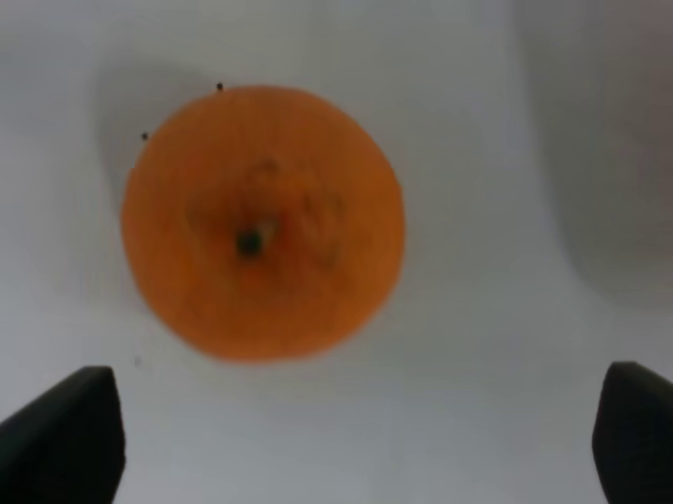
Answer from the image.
<question>What's the distance to the spot at pixel (511, 368) from the camera position?</question>
<answer>About 22.9 centimeters.</answer>
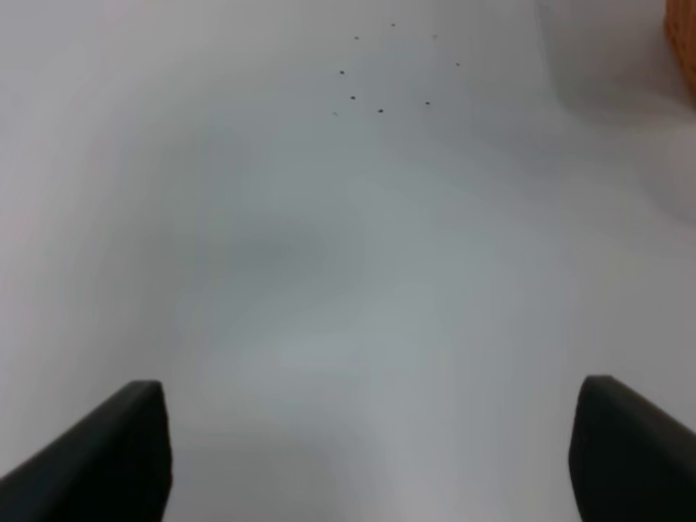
<question>What's the distance to the spot at pixel (108, 164) from the camera position?</question>
<answer>About 46.5 centimeters.</answer>
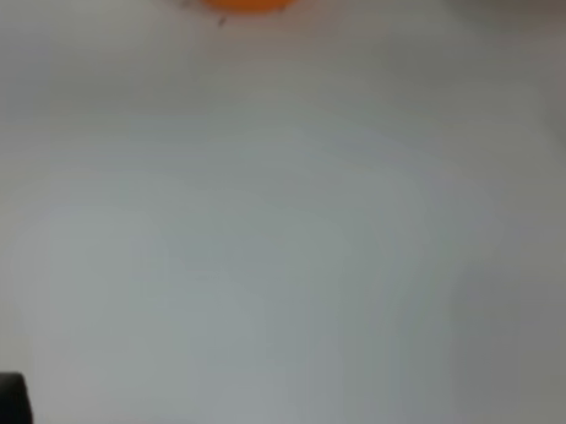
<question>What's the distance to the spot at pixel (354, 278) from the camera position?</question>
<answer>About 35.8 centimeters.</answer>
